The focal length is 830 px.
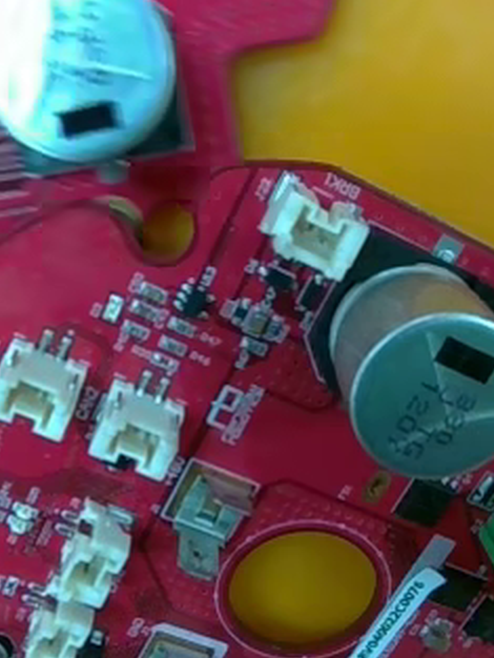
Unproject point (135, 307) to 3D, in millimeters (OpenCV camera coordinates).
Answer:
(-11, -2, 85)

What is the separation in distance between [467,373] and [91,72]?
43mm

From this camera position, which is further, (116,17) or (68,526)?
(68,526)

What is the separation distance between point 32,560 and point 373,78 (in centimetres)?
6.5

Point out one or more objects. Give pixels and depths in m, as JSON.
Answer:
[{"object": "circuit board", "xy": [45, 570], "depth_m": 0.094}]

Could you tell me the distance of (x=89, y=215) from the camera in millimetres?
83

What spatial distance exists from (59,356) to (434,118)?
47 millimetres

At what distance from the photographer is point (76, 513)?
0.302ft

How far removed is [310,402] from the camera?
0.089 m

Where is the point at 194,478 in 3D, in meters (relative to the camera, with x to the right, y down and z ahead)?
(-0.006, 0.017, 0.091)

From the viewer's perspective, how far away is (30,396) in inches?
3.43

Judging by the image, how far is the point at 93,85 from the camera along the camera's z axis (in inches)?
2.90

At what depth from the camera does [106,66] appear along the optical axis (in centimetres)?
7.3

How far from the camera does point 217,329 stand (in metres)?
0.086

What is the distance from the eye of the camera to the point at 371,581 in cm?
9.9

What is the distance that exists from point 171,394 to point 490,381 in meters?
0.033
